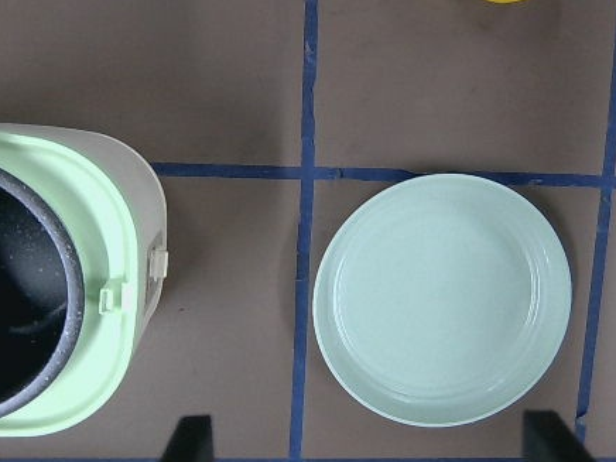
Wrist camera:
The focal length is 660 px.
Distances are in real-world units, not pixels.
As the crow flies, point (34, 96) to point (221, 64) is 5.4 inches.
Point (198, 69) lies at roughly 19.0 inches from the camera.
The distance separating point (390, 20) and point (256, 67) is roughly 4.2 inches.
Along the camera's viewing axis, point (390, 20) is 19.0 inches out.
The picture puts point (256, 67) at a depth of 19.1 inches.
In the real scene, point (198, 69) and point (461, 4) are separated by 8.0 inches, point to point.
